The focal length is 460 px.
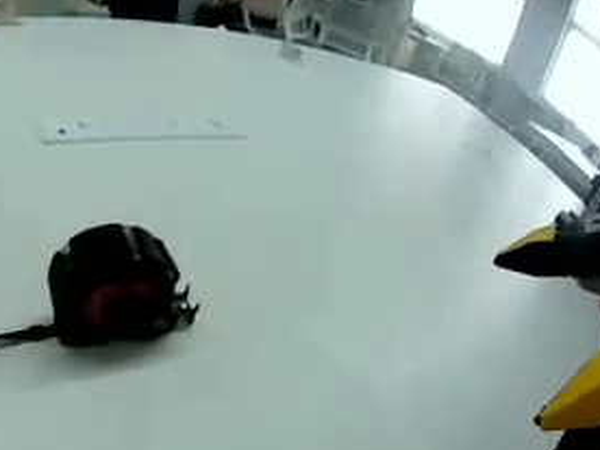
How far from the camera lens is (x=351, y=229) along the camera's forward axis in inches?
22.55

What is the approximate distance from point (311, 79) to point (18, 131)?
0.772 meters

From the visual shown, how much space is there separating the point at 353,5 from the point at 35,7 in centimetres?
245.4

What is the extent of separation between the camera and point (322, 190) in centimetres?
62.8

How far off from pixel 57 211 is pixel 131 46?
597 mm

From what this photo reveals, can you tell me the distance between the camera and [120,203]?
0.431 metres

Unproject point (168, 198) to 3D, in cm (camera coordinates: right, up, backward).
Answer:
(-13.7, 2.8, -47.0)

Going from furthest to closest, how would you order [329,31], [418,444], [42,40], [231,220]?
1. [329,31]
2. [42,40]
3. [231,220]
4. [418,444]

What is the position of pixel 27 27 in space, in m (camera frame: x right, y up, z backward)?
(-0.536, 0.443, -0.789)

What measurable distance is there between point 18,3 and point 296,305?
315.5 cm

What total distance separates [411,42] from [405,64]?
1.287 feet

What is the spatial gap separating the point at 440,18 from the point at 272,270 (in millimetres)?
5734

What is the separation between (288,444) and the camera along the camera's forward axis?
303mm

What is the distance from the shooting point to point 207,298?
1.244 ft

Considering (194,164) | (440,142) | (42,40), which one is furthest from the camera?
(440,142)

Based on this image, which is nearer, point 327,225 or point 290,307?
point 290,307

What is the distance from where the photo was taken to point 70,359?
0.906 feet

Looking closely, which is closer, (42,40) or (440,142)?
(42,40)

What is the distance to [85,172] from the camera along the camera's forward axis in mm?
448

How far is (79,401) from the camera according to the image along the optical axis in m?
0.256

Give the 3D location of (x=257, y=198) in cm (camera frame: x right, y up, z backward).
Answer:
(-4.9, 3.0, -53.8)

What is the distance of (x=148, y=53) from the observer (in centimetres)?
84.9

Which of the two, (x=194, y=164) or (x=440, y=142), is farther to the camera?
(x=440, y=142)
